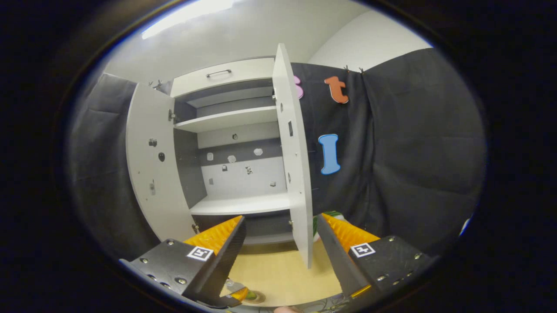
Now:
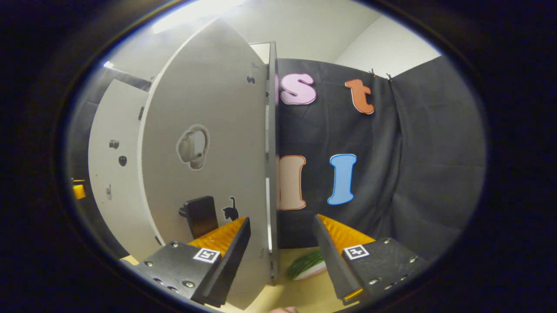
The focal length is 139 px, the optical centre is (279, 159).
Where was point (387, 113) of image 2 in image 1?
[359, 101]
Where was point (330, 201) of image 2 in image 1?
[322, 171]
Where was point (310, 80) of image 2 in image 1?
[297, 80]
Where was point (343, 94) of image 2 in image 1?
[323, 90]
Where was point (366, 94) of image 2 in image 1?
[341, 87]
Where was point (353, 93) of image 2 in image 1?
[331, 87]
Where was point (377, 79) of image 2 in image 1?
[350, 74]
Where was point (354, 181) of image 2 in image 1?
[338, 154]
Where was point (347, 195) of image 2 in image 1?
[335, 166]
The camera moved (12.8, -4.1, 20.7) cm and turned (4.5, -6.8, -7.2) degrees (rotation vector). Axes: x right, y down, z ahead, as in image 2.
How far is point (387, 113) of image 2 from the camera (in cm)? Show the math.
In image 1: (359, 101)
Lens distortion: too large to triangulate
Estimated depth ≈ 65.3 cm
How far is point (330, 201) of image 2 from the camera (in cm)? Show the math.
In image 1: (322, 171)
Lens distortion: too large to triangulate
Estimated depth ≈ 69.0 cm
